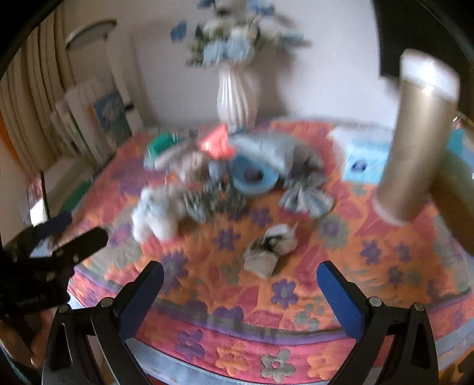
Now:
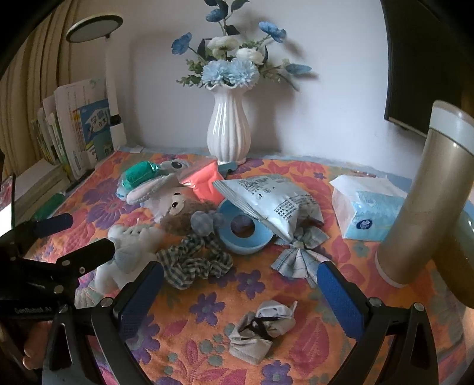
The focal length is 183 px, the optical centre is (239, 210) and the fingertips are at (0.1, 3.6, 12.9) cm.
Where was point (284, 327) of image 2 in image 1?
[288, 245]
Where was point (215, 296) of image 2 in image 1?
[232, 230]
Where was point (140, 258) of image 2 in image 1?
[171, 207]
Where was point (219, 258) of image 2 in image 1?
[235, 199]
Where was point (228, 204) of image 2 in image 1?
[240, 158]
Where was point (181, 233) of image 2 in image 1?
[203, 181]
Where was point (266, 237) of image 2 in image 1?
[272, 181]
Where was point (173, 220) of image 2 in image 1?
[195, 173]
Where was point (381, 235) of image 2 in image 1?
[377, 178]
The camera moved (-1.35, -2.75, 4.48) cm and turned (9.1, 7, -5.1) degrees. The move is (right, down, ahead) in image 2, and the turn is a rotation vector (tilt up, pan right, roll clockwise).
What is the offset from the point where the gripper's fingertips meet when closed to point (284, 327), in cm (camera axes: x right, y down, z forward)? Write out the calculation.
Same point in image 1: (288, 245)
Lens distortion: too large to triangulate
Estimated depth ≈ 11.5 cm
Right of the camera ≈ 3.5 cm
Down from the camera ≈ 8.9 cm
Offset = (right, down, depth) - fingertips = (3.5, 8.9, 11.5) - (0.1, 3.6, 12.9) = (3.4, 5.3, -1.4) cm
Would the fingertips close on that exact spot? no
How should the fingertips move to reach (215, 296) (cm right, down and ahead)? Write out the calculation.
Same point in image 1: (232, 230)
Lens distortion: too large to triangulate
Estimated depth ≈ 15.6 cm
Right of the camera ≈ -2.2 cm
Down from the camera ≈ 8.1 cm
Offset = (right, down, depth) - fingertips = (-2.2, 8.1, 15.6) - (0.1, 3.6, 12.9) = (-2.3, 4.5, 2.7) cm
Would the fingertips close on that exact spot? no
